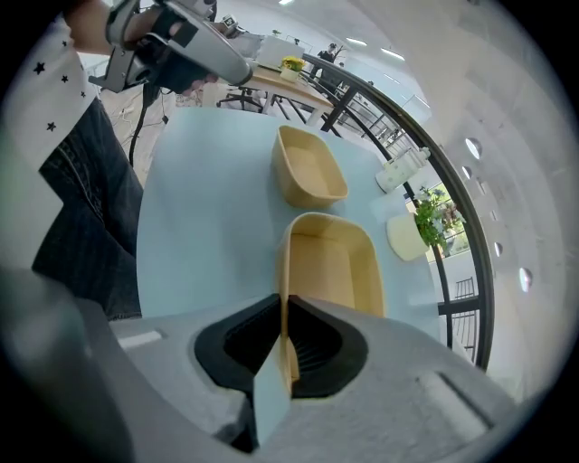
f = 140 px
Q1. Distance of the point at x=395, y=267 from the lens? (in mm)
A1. It's about 276 millimetres away.

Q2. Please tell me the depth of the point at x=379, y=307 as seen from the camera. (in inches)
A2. The point at x=379, y=307 sits about 5.1 inches away.

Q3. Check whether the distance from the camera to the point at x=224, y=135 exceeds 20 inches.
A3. No

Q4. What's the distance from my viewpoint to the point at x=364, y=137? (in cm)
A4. Roughly 296.4 centimetres.

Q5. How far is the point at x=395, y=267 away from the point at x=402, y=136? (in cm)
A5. approx 517.6 centimetres

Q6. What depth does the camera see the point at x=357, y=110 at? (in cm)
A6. 244.9 centimetres, roughly.

